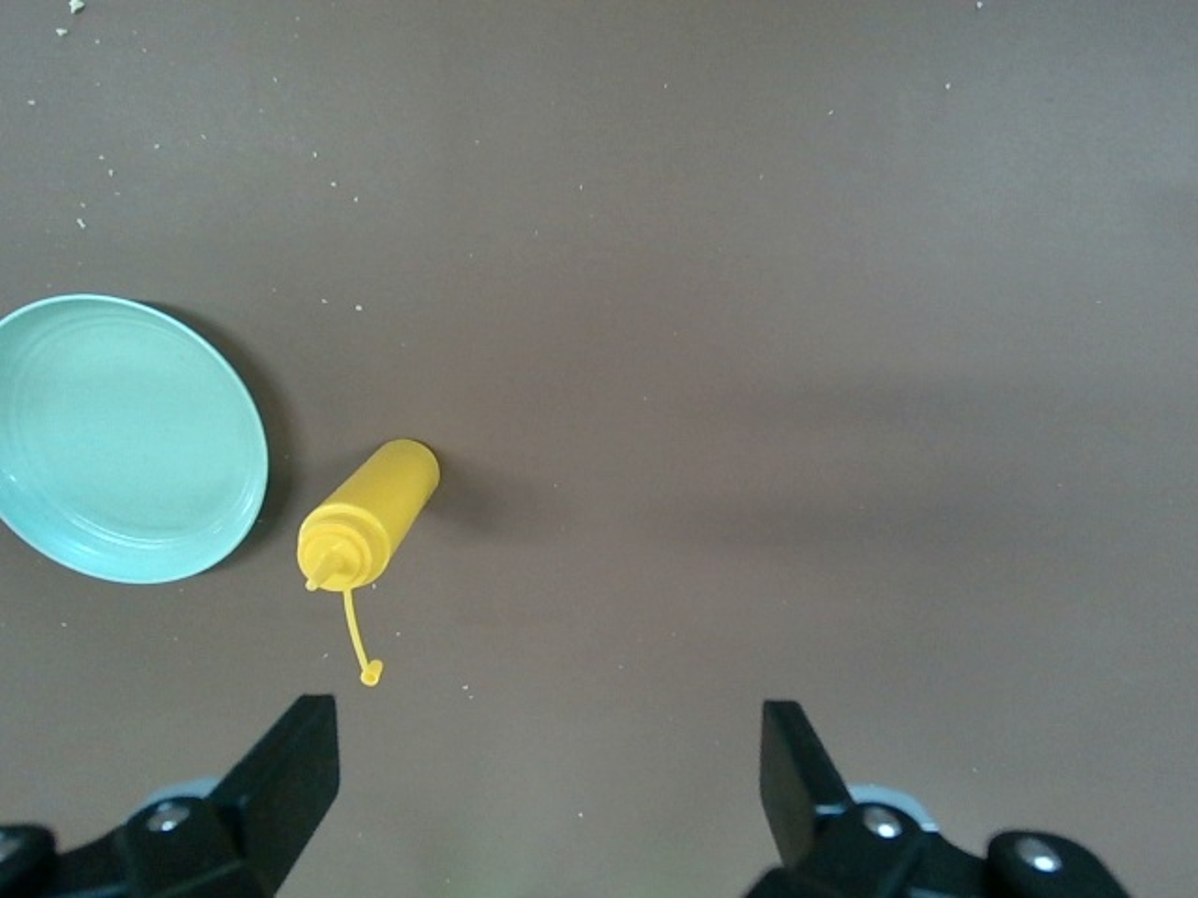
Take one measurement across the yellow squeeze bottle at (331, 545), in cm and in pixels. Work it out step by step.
True size ≈ 4.6 cm
Edge pixels: (298, 535), (387, 562)
Size in pixels = √((387 - 298)² + (562 - 535)²) = 93 px
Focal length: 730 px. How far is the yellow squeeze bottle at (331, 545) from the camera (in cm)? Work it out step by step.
Distance from the camera = focal length · true size / size in pixels = 730 · 4.6 / 93 = 36.1 cm
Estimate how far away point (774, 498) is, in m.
0.51
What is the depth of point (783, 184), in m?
0.46
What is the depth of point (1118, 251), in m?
0.47
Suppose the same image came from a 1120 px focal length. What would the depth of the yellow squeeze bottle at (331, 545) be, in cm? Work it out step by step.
Distance from the camera = focal length · true size / size in pixels = 1120 · 4.6 / 93 = 55.4 cm
